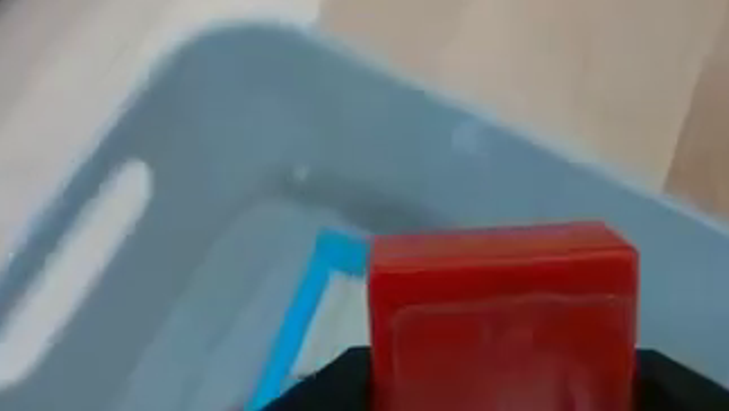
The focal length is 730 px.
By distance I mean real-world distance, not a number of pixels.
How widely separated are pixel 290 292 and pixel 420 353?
0.145m

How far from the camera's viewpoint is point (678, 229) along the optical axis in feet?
0.545

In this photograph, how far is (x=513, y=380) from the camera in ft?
0.283

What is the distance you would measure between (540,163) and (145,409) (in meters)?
0.131

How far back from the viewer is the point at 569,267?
3.28 inches

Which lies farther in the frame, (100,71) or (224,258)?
(100,71)

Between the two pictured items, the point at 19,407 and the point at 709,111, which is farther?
the point at 709,111

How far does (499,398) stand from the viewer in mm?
87

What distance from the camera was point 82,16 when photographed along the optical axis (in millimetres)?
266

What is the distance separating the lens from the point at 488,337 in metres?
0.085

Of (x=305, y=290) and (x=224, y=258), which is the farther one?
(x=224, y=258)

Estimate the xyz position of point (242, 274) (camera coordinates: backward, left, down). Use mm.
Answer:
(-230, 37, 22)

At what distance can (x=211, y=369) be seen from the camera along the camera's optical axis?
21.8 centimetres

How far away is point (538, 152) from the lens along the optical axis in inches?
6.61

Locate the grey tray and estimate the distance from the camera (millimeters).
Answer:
(154, 197), 182 millimeters

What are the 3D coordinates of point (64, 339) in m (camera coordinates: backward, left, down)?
(-0.170, 0.067, 0.031)

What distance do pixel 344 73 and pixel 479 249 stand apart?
9.9cm
